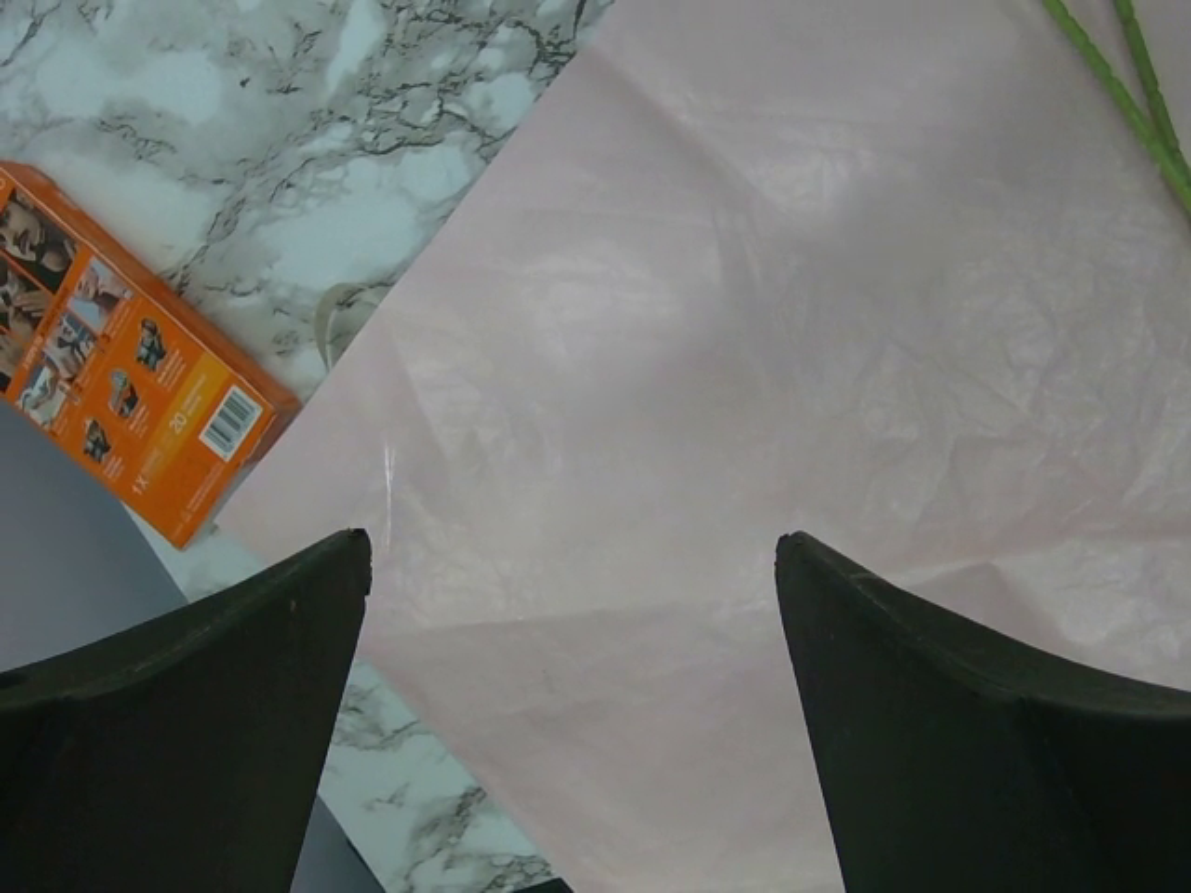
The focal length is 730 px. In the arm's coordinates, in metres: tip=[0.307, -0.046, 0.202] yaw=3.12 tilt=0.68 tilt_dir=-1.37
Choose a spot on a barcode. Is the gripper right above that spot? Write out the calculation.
Barcode: at (237, 413)
Spot straight below the gripper: (657, 410)
Offset right in the picture ≈ -0.195 m
Offset up in the picture ≈ -0.002 m
Picture right, in the arm's axes = (cos(yaw), sin(yaw)) = (cos(3.12), sin(3.12)) = (-1.000, 0.022)
Picture up, in the arm's axes = (-sin(yaw), cos(yaw)) = (-0.022, -1.000)
Move = offset right × picture right + offset up × picture up = -0.195 × (-1.000, 0.022) + (-0.002) × (-0.022, -1.000) = (0.195, -0.002) m
Target = tip + move = (0.307, -0.046) + (0.195, -0.002) = (0.502, -0.048) m
Distance to move = √(0.195² + (-0.002)²) = 0.195 m
Lined up (within 0.02 m)? 0.195 ≥ 0.02, so no
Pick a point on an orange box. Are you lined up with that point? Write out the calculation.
Orange box: at (114, 363)
Spot straight below the gripper: (657, 410)
Offset right in the picture ≈ -0.257 m
Offset up in the picture ≈ 0.020 m
Picture right, in the arm's axes = (cos(yaw), sin(yaw)) = (cos(3.12), sin(3.12)) = (-1.000, 0.022)
Picture up, in the arm's axes = (-sin(yaw), cos(yaw)) = (-0.022, -1.000)
Move = offset right × picture right + offset up × picture up = -0.257 × (-1.000, 0.022) + 0.020 × (-0.022, -1.000) = (0.257, -0.026) m
Target = tip + move = (0.307, -0.046) + (0.257, -0.026) = (0.564, -0.072) m
Distance to move = √(0.257² + (-0.026)²) = 0.258 m
Lined up (within 0.02 m)? 0.258 ≥ 0.02, so no
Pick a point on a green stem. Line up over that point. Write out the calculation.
Green stem: at (1106, 79)
Spot straight below the gripper: (657, 410)
Offset right in the picture ≈ 0.163 m
Offset up in the picture ≈ 0.129 m
Picture right, in the arm's axes = (cos(yaw), sin(yaw)) = (cos(3.12), sin(3.12)) = (-1.000, 0.022)
Picture up, in the arm's axes = (-sin(yaw), cos(yaw)) = (-0.022, -1.000)
Move = offset right × picture right + offset up × picture up = 0.163 × (-1.000, 0.022) + 0.129 × (-0.022, -1.000) = (-0.166, -0.125) m
Target = tip + move = (0.307, -0.046) + (-0.166, -0.125) = (0.141, -0.171) m
Distance to move = √((-0.166)² + (-0.125)²) = 0.208 m
Lined up before the move (within 0.02 m)? 0.208 ≥ 0.02, so no
